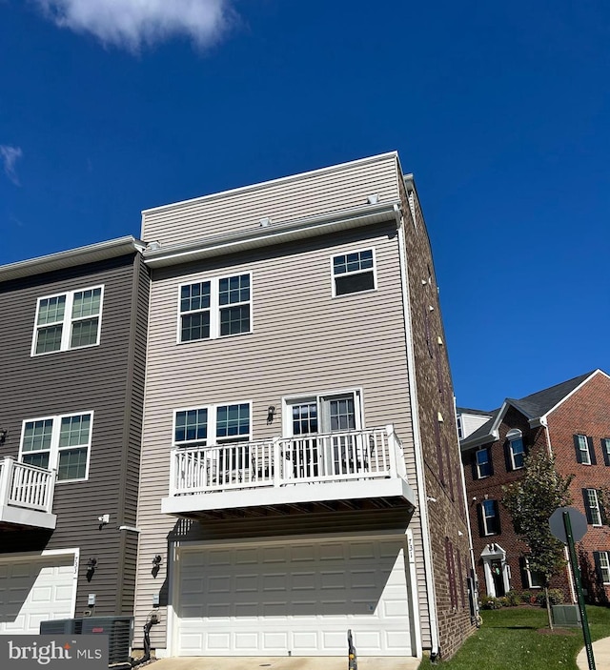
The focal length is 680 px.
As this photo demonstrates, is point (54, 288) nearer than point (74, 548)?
No

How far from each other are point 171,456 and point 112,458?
1.93m

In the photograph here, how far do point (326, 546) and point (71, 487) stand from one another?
18.8 ft

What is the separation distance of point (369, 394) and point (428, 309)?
582cm

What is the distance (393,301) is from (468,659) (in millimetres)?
7073

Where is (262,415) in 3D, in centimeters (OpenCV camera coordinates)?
(-90, 171, 1461)

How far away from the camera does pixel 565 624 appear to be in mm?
19656

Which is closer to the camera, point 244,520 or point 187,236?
point 244,520

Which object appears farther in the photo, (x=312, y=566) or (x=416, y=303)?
(x=416, y=303)

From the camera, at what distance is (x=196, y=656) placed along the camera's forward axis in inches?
528

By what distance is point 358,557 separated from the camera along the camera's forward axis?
1308cm

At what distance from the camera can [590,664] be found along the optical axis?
8.60 meters

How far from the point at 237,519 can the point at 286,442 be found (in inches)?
79.3

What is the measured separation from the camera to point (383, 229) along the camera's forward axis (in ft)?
49.5

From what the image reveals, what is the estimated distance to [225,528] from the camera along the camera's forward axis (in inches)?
551

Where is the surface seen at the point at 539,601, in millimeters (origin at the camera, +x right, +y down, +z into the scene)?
(9708, 11028, 28297)

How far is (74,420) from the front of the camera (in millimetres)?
15500

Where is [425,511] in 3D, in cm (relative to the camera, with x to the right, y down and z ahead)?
(227, 332, 1288)

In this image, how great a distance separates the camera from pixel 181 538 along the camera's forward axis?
1427cm

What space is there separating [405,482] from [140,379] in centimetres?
686

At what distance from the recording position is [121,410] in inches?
599
